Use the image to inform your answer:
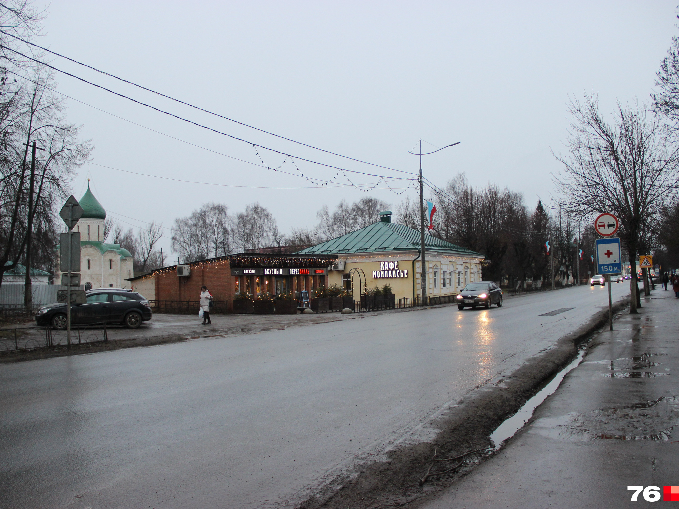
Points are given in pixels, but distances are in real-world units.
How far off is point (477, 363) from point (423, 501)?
677 centimetres

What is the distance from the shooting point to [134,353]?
1350 centimetres

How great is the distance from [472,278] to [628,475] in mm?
48352

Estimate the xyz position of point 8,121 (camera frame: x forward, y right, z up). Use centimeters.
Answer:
(2426, -1584, 637)

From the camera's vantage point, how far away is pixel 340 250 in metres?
41.9

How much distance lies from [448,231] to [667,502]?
62607 mm

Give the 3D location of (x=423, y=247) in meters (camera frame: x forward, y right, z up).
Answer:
(34.33, 5.69, 0.47)

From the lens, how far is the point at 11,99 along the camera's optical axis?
21.9 meters

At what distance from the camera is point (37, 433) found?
6.02 metres

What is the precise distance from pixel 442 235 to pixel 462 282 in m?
19.0

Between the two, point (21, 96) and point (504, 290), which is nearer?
point (21, 96)

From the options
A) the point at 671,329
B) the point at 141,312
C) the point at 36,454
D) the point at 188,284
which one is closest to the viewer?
the point at 36,454

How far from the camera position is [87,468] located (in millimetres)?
4878

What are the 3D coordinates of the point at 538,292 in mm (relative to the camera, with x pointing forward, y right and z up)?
(64090, 25032, -4726)

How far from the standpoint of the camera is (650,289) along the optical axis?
54432 millimetres

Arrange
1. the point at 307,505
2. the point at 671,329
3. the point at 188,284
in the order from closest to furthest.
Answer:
the point at 307,505, the point at 671,329, the point at 188,284

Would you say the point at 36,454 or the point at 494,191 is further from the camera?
the point at 494,191

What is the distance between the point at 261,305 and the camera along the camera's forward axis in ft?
96.6

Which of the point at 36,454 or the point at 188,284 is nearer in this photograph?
the point at 36,454

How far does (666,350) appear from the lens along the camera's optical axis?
11887 millimetres

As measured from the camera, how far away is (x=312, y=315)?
2774 centimetres

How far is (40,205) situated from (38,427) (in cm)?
2674

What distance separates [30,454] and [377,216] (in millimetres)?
71255
